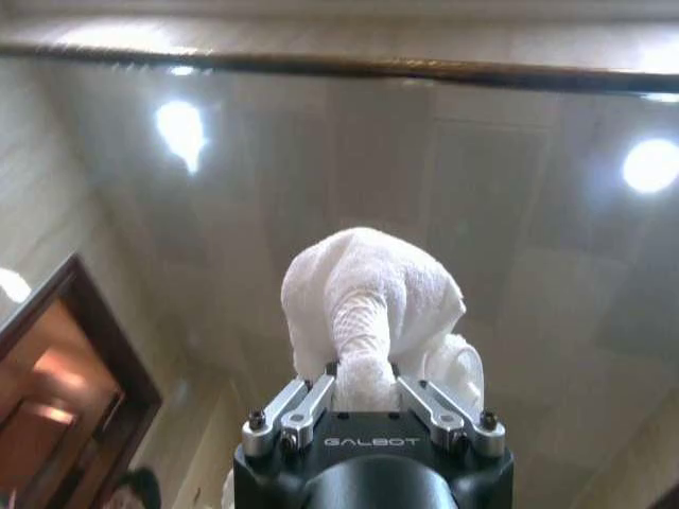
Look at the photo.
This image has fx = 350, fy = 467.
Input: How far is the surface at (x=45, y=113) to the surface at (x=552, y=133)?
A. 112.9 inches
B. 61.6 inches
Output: B
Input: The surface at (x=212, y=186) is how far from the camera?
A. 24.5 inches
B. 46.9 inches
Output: B
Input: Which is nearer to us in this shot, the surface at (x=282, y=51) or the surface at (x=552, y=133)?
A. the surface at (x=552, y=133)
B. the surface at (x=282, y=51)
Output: B
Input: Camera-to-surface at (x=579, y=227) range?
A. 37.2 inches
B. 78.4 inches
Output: A
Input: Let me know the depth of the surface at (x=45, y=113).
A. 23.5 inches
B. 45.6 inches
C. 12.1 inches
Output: B
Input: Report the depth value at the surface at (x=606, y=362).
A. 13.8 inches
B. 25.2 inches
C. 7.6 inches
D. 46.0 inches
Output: D
